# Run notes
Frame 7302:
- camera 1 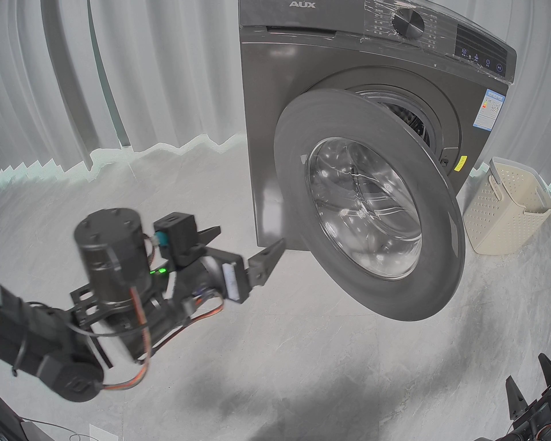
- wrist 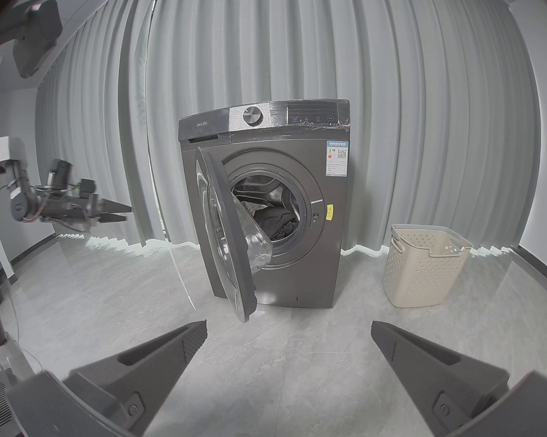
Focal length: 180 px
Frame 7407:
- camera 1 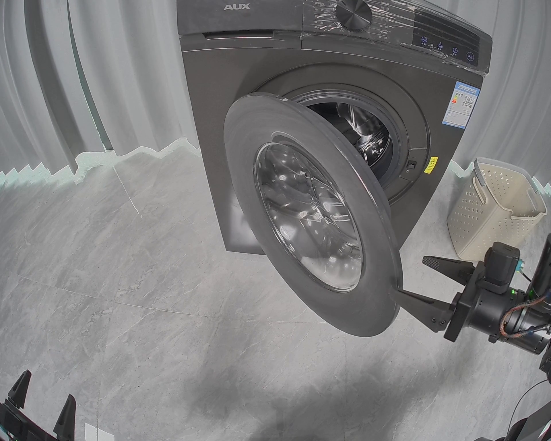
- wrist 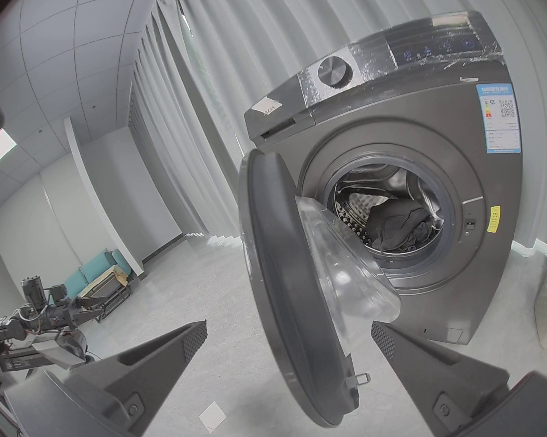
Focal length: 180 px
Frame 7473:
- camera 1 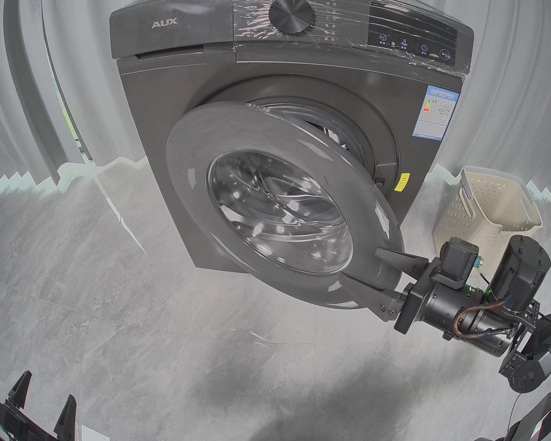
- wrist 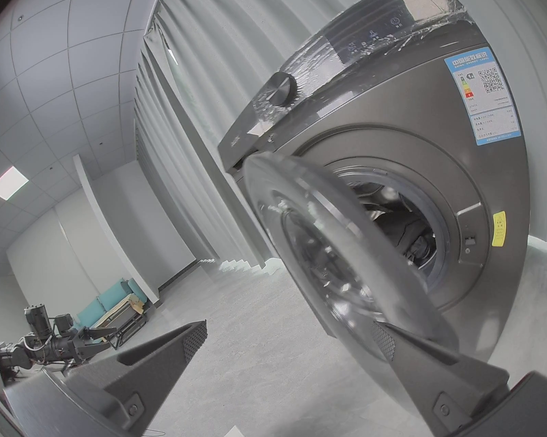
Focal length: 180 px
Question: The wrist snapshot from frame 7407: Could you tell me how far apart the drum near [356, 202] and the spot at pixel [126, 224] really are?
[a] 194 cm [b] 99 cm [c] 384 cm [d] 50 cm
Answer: c

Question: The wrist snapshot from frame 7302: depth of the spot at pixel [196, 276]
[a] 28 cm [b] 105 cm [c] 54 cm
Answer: b

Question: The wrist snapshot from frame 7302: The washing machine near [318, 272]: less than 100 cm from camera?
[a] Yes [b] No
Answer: a

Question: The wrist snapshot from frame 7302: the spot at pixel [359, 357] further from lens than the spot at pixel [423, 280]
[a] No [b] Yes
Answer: a

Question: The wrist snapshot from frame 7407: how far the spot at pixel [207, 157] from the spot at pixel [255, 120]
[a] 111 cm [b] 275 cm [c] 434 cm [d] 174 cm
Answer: a

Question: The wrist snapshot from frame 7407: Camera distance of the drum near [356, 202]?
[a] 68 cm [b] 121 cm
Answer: a

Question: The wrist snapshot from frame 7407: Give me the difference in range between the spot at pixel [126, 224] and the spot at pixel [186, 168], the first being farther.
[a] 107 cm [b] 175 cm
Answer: a

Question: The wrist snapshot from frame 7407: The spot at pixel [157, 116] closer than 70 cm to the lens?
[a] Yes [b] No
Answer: b

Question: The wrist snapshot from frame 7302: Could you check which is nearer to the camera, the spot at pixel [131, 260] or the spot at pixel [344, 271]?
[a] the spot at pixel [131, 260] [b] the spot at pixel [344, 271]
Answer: b

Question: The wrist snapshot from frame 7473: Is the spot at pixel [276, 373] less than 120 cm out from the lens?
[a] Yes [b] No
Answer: a

